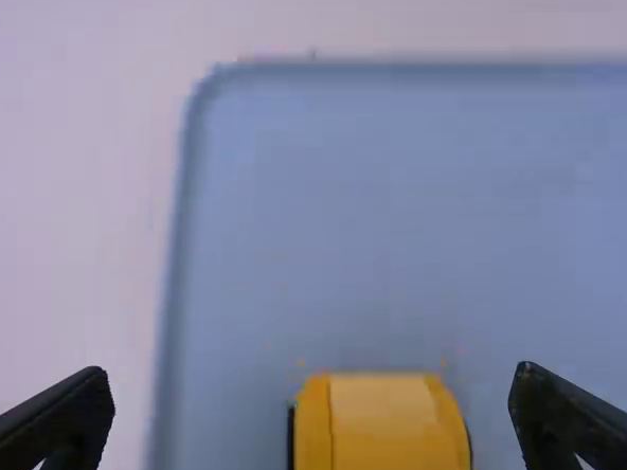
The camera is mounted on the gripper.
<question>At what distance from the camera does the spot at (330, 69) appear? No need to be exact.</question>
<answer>22 cm</answer>
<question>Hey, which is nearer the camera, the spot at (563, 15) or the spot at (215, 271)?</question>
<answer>The spot at (215, 271)</answer>
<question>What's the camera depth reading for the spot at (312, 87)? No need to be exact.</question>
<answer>22 cm</answer>
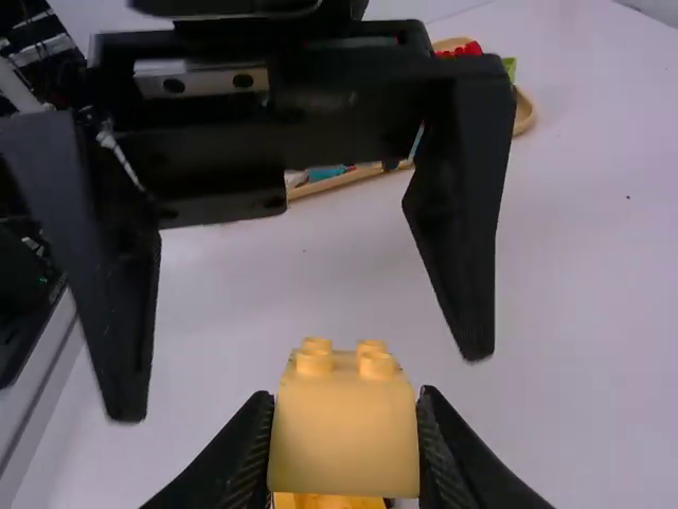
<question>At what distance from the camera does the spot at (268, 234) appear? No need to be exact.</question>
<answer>41 cm</answer>
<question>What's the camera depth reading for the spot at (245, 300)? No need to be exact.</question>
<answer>36 cm</answer>
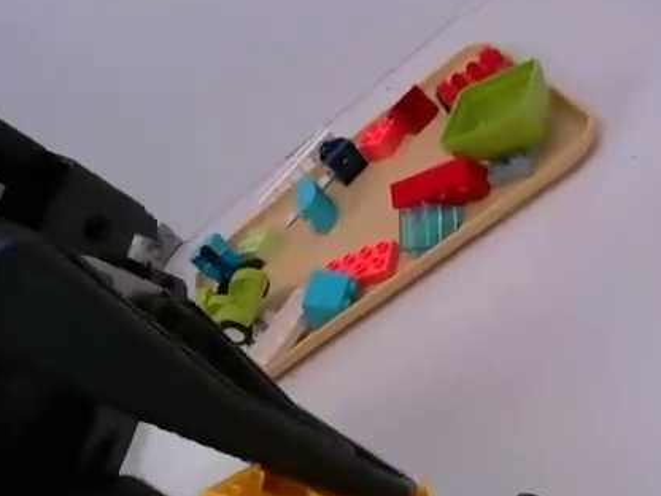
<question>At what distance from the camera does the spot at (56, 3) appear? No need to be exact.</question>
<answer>69 cm</answer>
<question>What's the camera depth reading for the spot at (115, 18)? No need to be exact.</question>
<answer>70 cm</answer>
